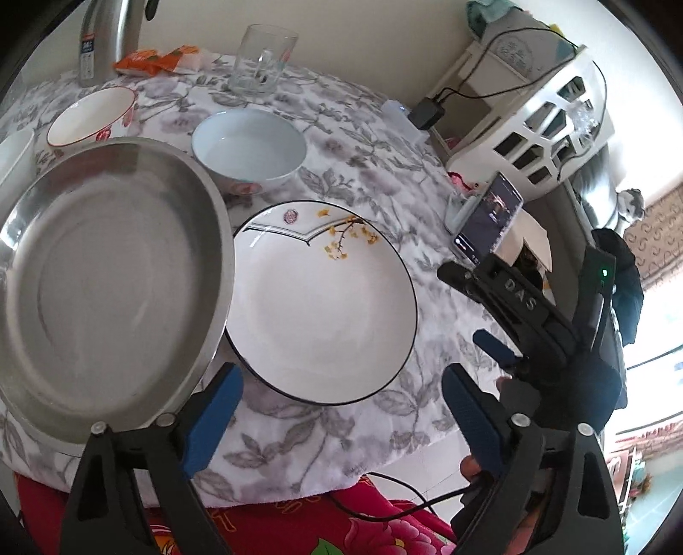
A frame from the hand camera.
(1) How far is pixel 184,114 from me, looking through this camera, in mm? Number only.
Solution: 240
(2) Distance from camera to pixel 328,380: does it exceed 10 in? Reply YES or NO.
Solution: NO
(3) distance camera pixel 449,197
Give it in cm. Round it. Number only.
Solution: 43
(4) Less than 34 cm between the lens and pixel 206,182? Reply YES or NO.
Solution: YES
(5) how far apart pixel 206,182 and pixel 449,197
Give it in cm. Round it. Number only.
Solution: 41
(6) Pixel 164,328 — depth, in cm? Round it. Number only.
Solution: 15
